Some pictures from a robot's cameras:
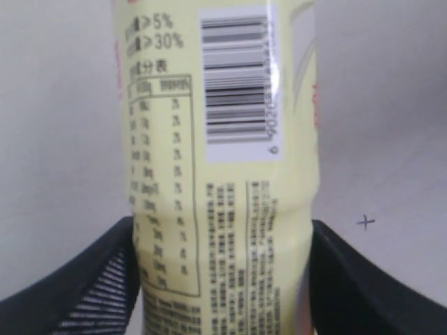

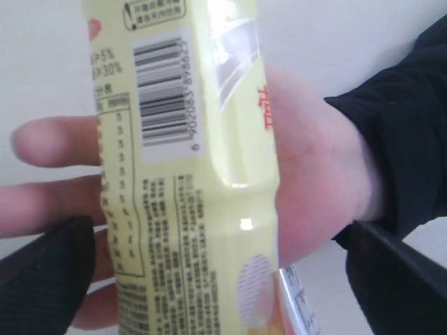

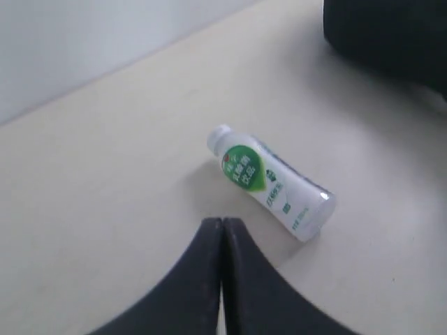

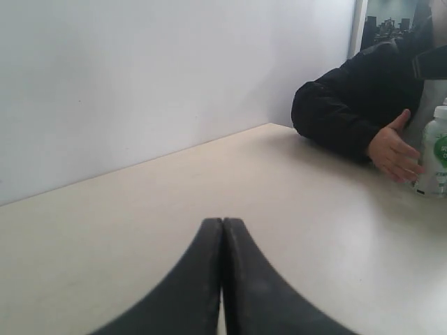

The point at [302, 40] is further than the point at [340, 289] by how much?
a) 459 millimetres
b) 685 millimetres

b)

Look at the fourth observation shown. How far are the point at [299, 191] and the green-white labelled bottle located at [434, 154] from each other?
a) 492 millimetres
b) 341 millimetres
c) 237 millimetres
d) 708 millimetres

c)

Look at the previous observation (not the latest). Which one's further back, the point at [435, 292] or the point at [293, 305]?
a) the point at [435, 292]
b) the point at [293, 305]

a)

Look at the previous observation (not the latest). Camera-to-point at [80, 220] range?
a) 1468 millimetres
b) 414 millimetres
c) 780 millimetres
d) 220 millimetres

b)

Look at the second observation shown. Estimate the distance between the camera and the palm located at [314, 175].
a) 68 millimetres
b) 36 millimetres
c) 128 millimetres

c)

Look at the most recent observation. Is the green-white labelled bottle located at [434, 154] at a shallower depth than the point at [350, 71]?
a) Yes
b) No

a)

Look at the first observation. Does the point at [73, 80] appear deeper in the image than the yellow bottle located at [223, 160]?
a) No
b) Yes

b)

